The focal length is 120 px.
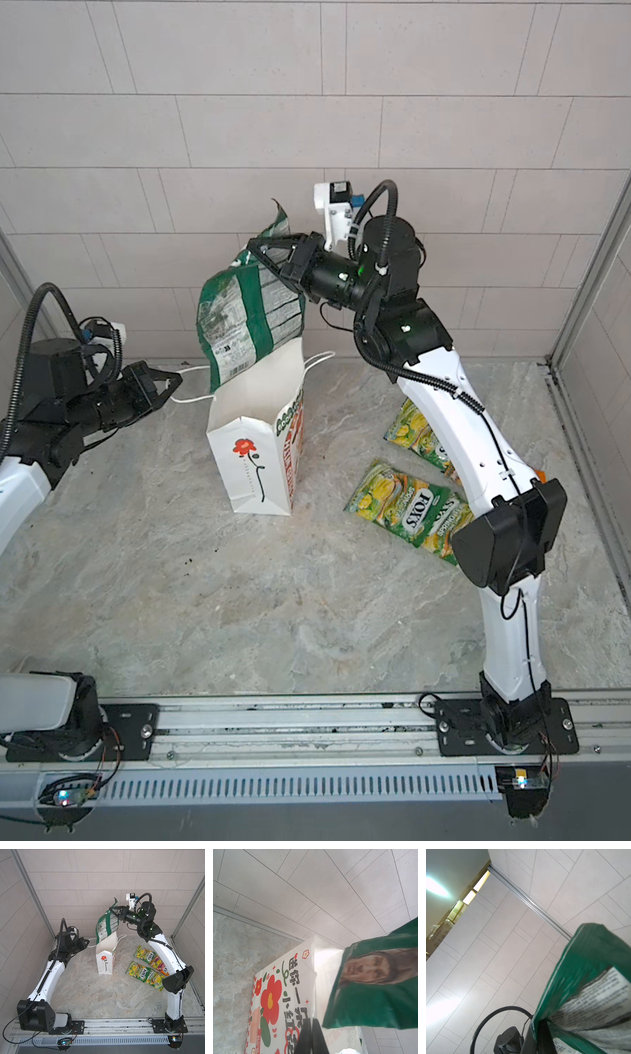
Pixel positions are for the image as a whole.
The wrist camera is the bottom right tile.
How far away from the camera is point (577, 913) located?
0.474 meters

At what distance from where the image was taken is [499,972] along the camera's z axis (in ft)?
2.216

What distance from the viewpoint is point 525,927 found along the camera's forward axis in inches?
27.27

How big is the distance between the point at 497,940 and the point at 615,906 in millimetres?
562

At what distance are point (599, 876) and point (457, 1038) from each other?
0.915m

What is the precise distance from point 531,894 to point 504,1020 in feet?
2.193

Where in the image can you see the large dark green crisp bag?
(620, 991)

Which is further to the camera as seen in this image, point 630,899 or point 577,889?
point 577,889

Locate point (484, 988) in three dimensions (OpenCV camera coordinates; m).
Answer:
(-0.245, 0.199, 0.665)

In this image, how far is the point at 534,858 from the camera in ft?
1.340

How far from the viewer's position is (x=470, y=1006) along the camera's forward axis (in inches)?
25.70

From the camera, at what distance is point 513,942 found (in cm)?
68.6

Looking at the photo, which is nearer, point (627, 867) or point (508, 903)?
point (627, 867)

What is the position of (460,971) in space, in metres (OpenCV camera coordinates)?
(-0.365, 0.106, 0.659)

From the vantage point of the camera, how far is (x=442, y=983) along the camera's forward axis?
0.646 metres

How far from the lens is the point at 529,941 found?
0.691 m

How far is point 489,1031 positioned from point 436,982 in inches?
14.80
